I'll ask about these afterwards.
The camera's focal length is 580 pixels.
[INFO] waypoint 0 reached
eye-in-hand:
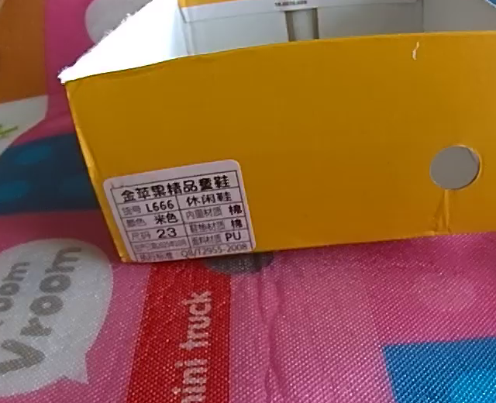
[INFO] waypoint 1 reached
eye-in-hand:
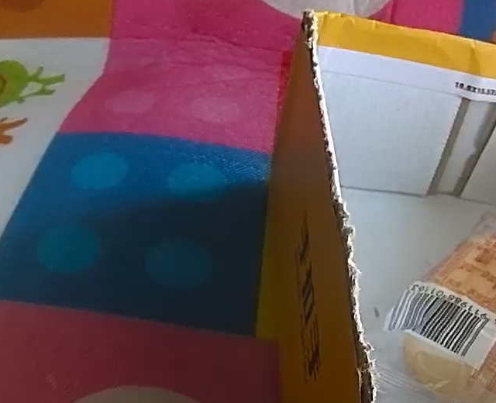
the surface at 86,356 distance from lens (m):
0.172
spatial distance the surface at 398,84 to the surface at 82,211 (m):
0.129
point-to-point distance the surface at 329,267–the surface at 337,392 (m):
0.027
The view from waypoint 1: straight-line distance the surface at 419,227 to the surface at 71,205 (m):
0.139
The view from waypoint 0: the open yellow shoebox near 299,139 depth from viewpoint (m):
0.193
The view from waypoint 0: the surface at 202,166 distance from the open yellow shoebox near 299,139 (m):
0.034
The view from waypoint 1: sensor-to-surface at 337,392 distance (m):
0.097
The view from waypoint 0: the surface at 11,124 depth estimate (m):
0.422
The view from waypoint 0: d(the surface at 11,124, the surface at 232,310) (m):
0.302
